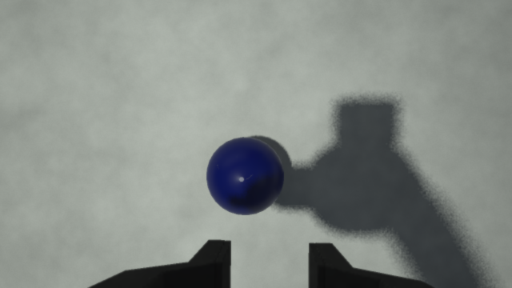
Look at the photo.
Is the fingertip distance to the ball near (245, 176) shorter than 5cm? Write 1 for yes and 0 for no.
Answer:
0
